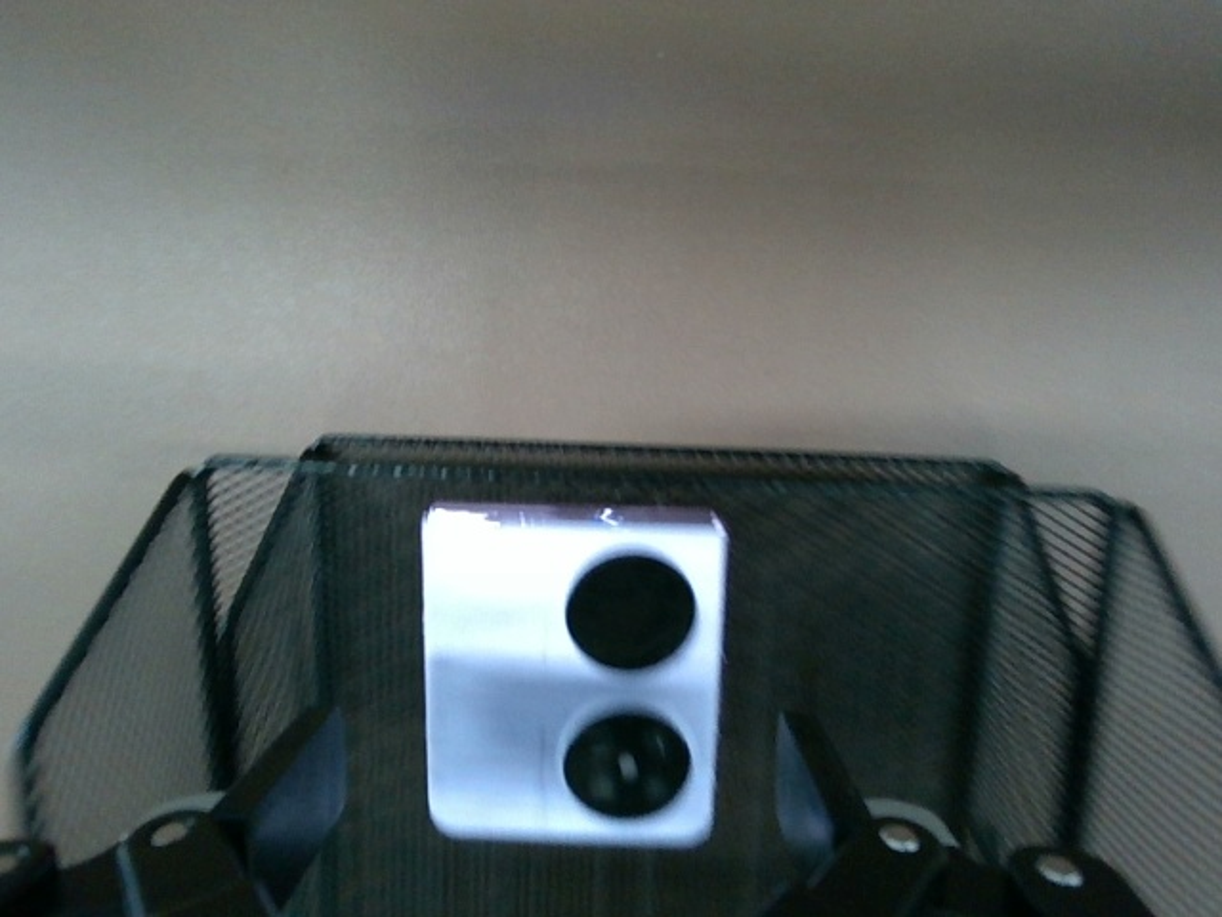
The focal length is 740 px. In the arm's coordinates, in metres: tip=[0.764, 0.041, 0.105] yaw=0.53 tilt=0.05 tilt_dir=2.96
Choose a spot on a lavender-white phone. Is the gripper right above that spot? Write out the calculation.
Lavender-white phone: at (575, 673)
Where the gripper would land: (588, 630)
Gap right in the picture ~ -0.004 m
Gap up in the picture ~ -0.014 m
Picture right, in the arm's axes = (cos(yaw), sin(yaw)) = (cos(0.53), sin(0.53)) = (0.863, 0.506)
Picture up, in the arm's axes = (-sin(yaw), cos(yaw)) = (-0.506, 0.863)
Move = gap right * picture right + gap up * picture up = -0.004 * (0.863, 0.506) + (-0.014) * (-0.506, 0.863) = (0.004, -0.014) m
Goal = tip + move = (0.764, 0.041) + (0.004, -0.014) = (0.768, 0.027) m
Length of the move = sqrt(0.004**2 + (-0.014)**2) = 0.015 m
Lined up (within 0.02 m)? 0.015 < 0.02, so yes
